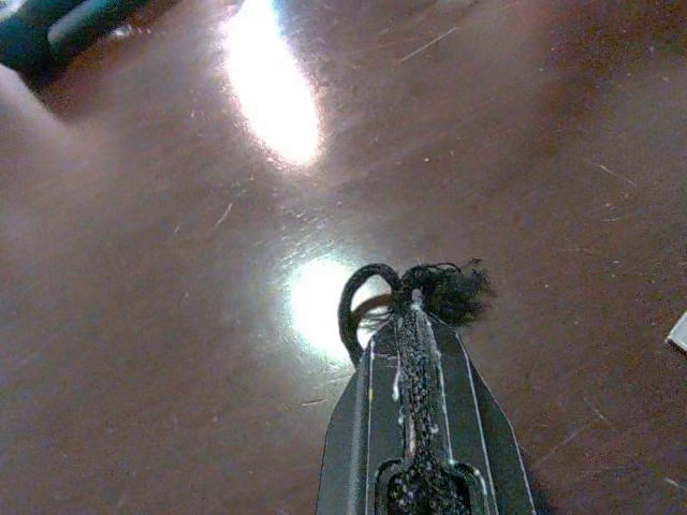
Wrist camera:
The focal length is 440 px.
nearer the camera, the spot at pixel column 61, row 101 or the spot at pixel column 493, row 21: the spot at pixel column 493, row 21
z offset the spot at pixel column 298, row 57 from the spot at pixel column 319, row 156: 4 cm
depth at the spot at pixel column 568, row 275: 12 cm
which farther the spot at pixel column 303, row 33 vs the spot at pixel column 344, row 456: the spot at pixel column 303, row 33
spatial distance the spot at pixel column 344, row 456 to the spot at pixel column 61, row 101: 27 cm
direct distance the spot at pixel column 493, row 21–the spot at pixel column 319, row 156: 9 cm
